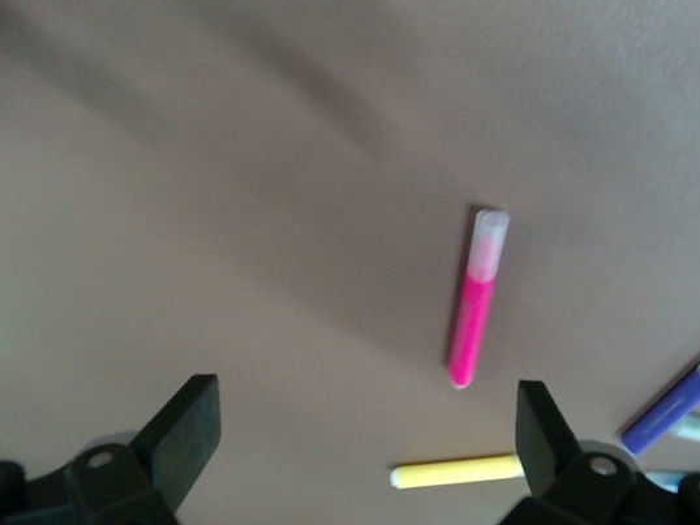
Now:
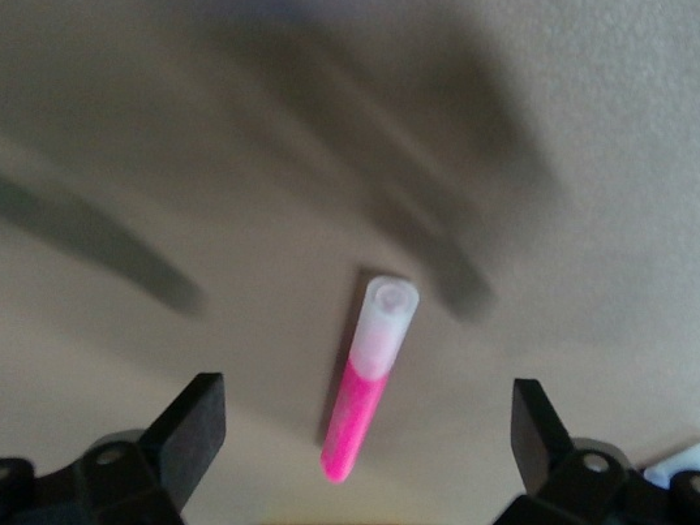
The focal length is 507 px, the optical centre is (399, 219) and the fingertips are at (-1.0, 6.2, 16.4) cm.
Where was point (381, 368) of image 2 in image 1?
[490, 271]
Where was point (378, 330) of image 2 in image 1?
[486, 241]
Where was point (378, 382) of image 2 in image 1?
[488, 283]
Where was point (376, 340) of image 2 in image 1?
[485, 249]
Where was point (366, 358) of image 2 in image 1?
[479, 266]
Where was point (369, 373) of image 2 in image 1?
[482, 277]
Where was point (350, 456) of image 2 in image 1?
[471, 358]
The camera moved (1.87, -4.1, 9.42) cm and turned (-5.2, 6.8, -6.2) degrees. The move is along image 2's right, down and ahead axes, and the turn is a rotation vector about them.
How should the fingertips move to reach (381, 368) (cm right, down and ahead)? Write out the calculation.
Same point in image 1: (490, 271)
Lens distortion: small
With the camera's turn undone = (490, 271) rotated by (5.2, -6.8, 6.2) degrees = (425, 231)
Disparity in y = 231 − 368 = -137 px
Pixels from centre = 231 − 219 = 12 px
Depth = (focal length × move down − pixels from centre × move ahead) / disparity = (507 × (-4.1) − 12 × 9.42) / (-137) = (-2078.7 − 113.04) / (-137) = -2191.74 / (-137) = 16.0 cm
Right of the camera = (x − centre x) × depth / focal length = (381 − 399) × 16.0 / 507 = -0.6 cm
Down from the camera = (y − centre y) × depth / focal length = (368 − 219) × 16.0 / 507 = 4.7 cm
From the fingertips = (right, down, depth) − fingertips = (-0.6, 4.7, 16.0) − (-1.0, 6.2, 16.4) = (0.4, -1.5, -0.4) cm
Would the fingertips close on that exact spot? maybe
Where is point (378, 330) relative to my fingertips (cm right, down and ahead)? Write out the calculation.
Same point in image 1: (486, 241)
Lens distortion: small
With the camera's turn undone = (486, 241) rotated by (5.2, -6.8, 6.2) degrees = (425, 201)
Disparity in y = 201 − 330 = -129 px
Pixels from centre = 201 − 219 = -18 px
Depth = (focal length × move down − pixels from centre × move ahead) / disparity = (507 × (-4.1) − (-18) × 9.42) / (-129) = (-2078.7 − (-169.56)) / (-129) = -1909.14 / (-129) = 14.8 cm
Right of the camera = (x − centre x) × depth / focal length = (378 − 399) × 14.8 / 507 = -0.6 cm
Down from the camera = (y − centre y) × depth / focal length = (330 − 219) × 14.8 / 507 = 3.2 cm
From the fingertips = (right, down, depth) − fingertips = (-0.6, 3.2, 14.8) − (-1.0, 6.2, 16.4) = (0.4, -3.0, -1.6) cm
Would the fingertips close on that exact spot? no
